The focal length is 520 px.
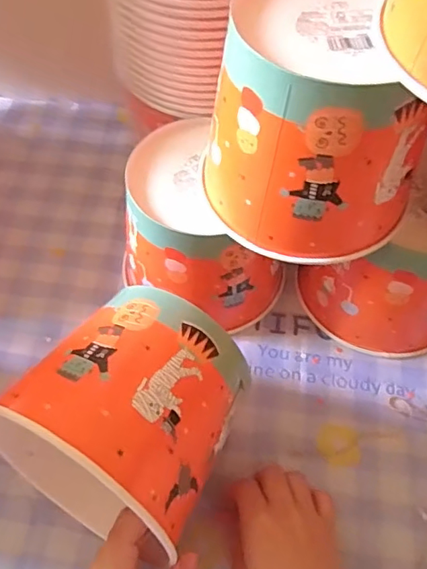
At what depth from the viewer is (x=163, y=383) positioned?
32.2 centimetres

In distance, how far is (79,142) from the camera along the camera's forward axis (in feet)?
2.133

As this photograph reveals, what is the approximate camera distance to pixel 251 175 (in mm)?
345

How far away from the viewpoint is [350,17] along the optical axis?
1.074ft

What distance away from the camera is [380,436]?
44.8cm

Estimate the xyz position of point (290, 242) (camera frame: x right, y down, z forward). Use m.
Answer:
(0.052, -0.028, 0.369)

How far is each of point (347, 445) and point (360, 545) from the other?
7.8 centimetres

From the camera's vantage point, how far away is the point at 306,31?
32.0 centimetres

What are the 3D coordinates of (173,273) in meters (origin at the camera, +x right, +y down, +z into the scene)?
(-0.035, -0.007, 0.436)

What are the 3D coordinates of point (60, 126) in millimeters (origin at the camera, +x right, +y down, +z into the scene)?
(-199, -200, 662)

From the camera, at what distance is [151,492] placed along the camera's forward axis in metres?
0.299

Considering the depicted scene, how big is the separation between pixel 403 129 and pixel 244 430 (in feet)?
0.889

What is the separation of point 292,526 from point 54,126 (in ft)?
1.773

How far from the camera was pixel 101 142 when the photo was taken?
25.79 inches

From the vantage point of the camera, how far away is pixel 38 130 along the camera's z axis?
649 millimetres

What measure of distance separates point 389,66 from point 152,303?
20.4 centimetres
